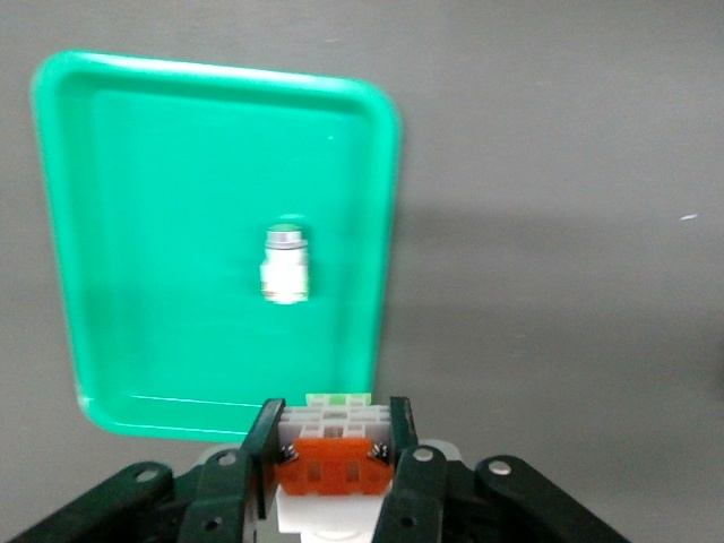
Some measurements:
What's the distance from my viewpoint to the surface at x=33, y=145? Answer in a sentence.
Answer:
The distance between the lens and the surface at x=33, y=145 is 13.8 inches.
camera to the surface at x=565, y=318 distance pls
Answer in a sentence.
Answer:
Along the camera's viewing axis, the surface at x=565, y=318 is 16.2 inches out.
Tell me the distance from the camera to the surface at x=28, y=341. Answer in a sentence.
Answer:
The depth at the surface at x=28, y=341 is 16.1 inches.
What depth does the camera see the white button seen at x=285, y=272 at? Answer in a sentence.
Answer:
The distance between the lens and the white button seen at x=285, y=272 is 13.9 inches.
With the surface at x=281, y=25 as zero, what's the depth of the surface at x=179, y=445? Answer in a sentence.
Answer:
How much farther the surface at x=179, y=445 is than the surface at x=281, y=25 from the camera: 5.2 inches.
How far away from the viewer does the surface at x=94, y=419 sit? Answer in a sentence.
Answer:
From where the picture was taken, the surface at x=94, y=419 is about 16.0 inches away.
